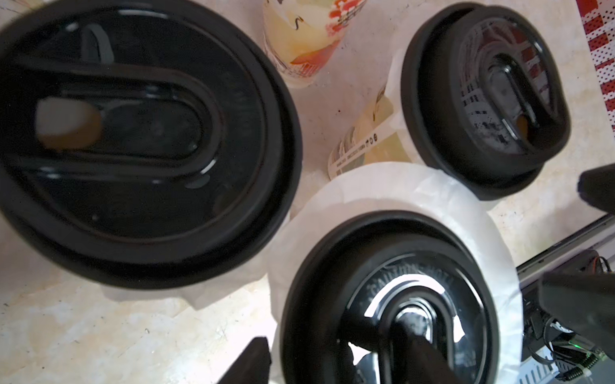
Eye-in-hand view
Question: Out of point column 402, row 337 and point column 53, row 381, which is closer in? Return JSON.
Answer: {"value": "point column 402, row 337"}

Question: Between point column 402, row 337 and point column 99, row 5, what's the distance in mm? No need to be exact. Return JSON.
Answer: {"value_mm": 126}

Question: What's the z-distance of point column 237, row 248 from the camera in mm? No need to be exact. Return JSON.
Answer: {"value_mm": 89}

Question: Point column 237, row 248 is how far from point column 53, row 381 in mm? No need to be exact. Return JSON.
Answer: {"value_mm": 243}

Question: Is point column 99, row 5 nearer the camera than point column 471, row 132, or is it the reverse? Return JSON.
Answer: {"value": "point column 99, row 5"}

Question: From point column 471, row 132, how far is point column 404, row 368 in mm? No need to be exact. Return JSON.
Answer: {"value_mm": 87}

